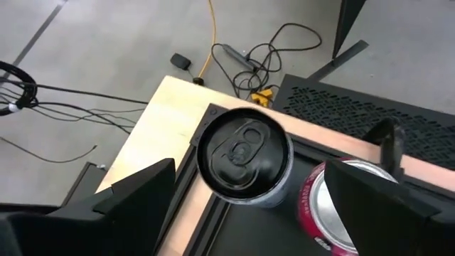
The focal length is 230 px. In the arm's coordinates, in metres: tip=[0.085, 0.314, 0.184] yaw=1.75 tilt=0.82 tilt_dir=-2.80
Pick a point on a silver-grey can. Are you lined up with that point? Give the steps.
Silver-grey can: pixel (244, 160)
Going straight down, the gripper lands at: (256, 186)
Gap right in the image: about -0.006 m
Gap up in the image: about 0.015 m
Image right, in the arm's axes = (cos(yaw), sin(yaw)) = (cos(1.75), sin(1.75)) = (-0.178, 0.984)
Image up, in the arm's axes = (-sin(yaw), cos(yaw)) = (-0.984, -0.178)
Move = gap right * image right + gap up * image up = -0.006 * (-0.178, 0.984) + 0.015 * (-0.984, -0.178) = (-0.014, -0.009) m
New position = tip + move = (0.085, 0.314) + (-0.014, -0.009) = (0.071, 0.305) m
Length of the move = sqrt((-0.014)^2 + (-0.009)^2) = 0.017 m
Lined up (within 0.02 m)? 0.017 < 0.02, so yes
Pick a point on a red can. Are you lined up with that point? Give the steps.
Red can: pixel (325, 206)
Going straight down, the gripper lands at: (256, 186)
Gap right in the image: about 0.045 m
Gap up in the image: about -0.008 m
Image right, in the arm's axes = (cos(yaw), sin(yaw)) = (cos(1.75), sin(1.75)) = (-0.178, 0.984)
Image up, in the arm's axes = (-sin(yaw), cos(yaw)) = (-0.984, -0.178)
Move = gap right * image right + gap up * image up = 0.045 * (-0.178, 0.984) + (-0.008) * (-0.984, -0.178) = (0.000, 0.046) m
New position = tip + move = (0.085, 0.314) + (0.000, 0.046) = (0.085, 0.360) m
Length of the move = sqrt(0.000^2 + 0.046^2) = 0.046 m
Lined up (within 0.02 m)? 0.046 >= 0.02, so no
